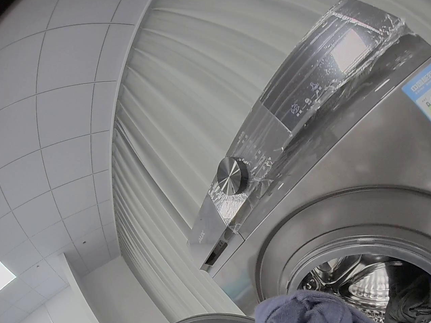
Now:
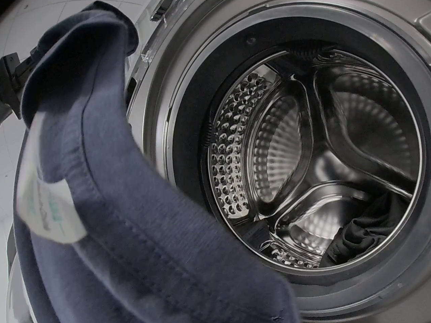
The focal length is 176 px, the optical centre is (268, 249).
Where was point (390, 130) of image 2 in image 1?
hidden
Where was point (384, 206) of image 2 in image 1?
[424, 287]
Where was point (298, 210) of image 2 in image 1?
[356, 277]
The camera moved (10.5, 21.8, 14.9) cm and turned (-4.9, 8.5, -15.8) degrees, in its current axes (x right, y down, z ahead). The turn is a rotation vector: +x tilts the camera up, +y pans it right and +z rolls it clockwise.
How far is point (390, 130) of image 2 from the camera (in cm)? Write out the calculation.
In image 1: hidden, so can't triangulate
Depth ≈ 28.8 cm
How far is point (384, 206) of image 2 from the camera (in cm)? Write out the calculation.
In image 1: (424, 287)
Lens distortion: too large to triangulate
Depth ≈ 24.2 cm
